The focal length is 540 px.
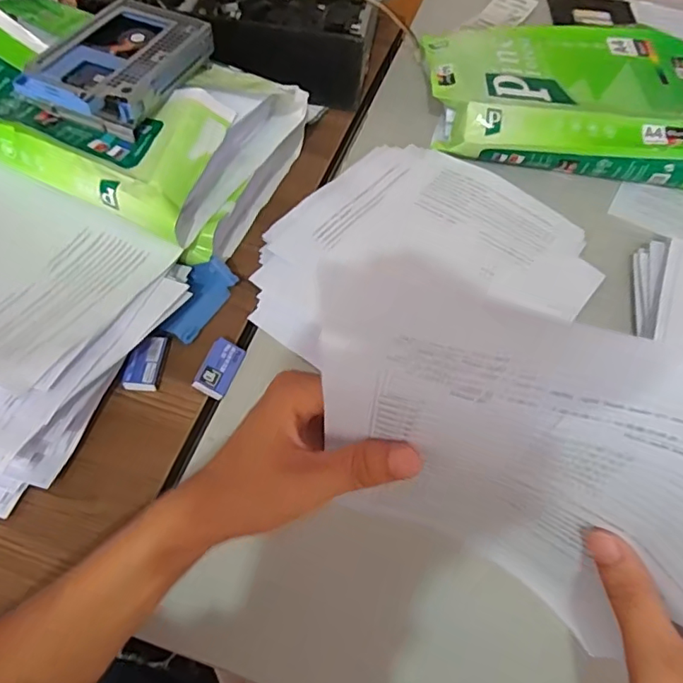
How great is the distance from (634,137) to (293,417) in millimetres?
616

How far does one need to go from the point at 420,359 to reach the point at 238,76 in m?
0.539

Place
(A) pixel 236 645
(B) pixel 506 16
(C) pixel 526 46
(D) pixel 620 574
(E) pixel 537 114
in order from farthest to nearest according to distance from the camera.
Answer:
(B) pixel 506 16
(C) pixel 526 46
(E) pixel 537 114
(A) pixel 236 645
(D) pixel 620 574

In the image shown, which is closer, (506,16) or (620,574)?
(620,574)

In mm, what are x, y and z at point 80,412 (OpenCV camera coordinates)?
(-216, 58, 449)

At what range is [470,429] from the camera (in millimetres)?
234

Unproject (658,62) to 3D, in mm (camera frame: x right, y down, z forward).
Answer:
(441, -389, 744)

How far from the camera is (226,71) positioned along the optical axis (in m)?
0.608

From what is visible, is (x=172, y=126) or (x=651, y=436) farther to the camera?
(x=172, y=126)

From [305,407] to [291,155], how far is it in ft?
1.639

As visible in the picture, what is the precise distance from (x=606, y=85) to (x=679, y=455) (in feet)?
2.212

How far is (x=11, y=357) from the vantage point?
1.441 ft

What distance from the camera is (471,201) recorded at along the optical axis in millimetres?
623

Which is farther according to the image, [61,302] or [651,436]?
[61,302]

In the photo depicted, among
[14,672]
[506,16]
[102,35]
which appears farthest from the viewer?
[506,16]

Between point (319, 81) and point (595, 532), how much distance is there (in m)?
0.675

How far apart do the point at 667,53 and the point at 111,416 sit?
2.852ft

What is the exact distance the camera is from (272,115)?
63.2 centimetres

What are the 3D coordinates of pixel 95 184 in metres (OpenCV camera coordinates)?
(-0.227, -0.145, 0.497)

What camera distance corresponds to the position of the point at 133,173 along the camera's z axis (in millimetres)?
496

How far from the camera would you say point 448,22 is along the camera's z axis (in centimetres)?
92.7

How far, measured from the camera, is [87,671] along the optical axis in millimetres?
306

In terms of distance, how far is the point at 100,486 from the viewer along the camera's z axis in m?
0.447
